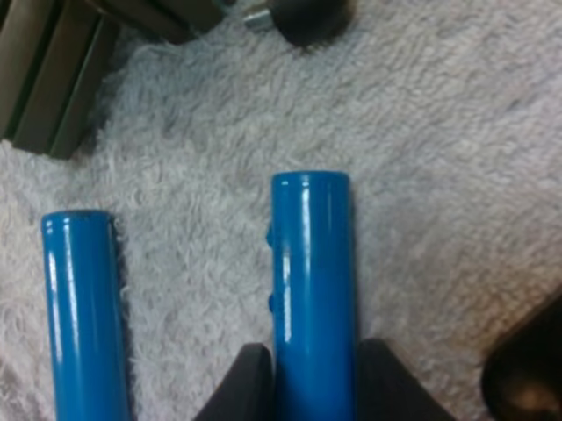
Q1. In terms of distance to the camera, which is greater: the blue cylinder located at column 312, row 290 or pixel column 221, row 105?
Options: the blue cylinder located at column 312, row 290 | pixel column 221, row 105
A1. pixel column 221, row 105

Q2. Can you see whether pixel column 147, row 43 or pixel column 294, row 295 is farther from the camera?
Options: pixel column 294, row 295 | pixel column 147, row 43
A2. pixel column 147, row 43

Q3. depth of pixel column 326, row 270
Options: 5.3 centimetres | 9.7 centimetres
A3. 9.7 centimetres

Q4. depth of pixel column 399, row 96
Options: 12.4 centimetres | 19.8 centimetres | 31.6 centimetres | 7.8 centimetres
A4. 12.4 centimetres

